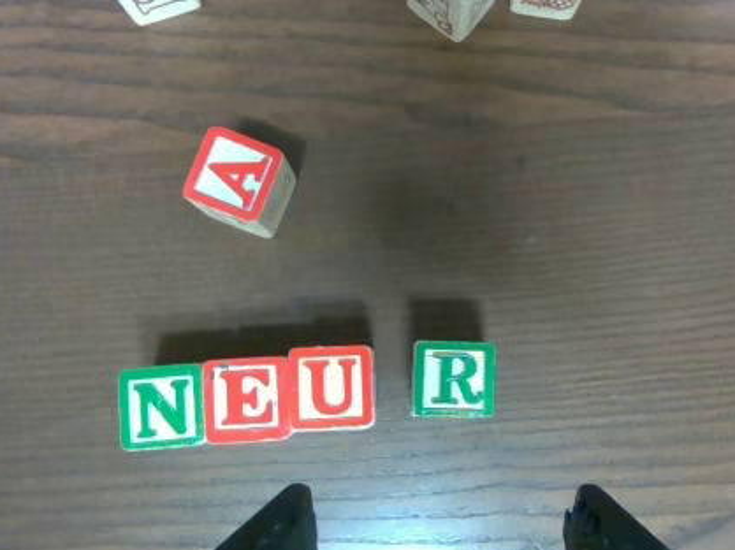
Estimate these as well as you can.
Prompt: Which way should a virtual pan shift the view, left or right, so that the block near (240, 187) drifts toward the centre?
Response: Left.

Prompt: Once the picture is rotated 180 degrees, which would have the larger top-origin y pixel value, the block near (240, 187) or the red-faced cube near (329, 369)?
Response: The block.

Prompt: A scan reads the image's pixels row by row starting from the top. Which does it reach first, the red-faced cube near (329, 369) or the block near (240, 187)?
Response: The block.

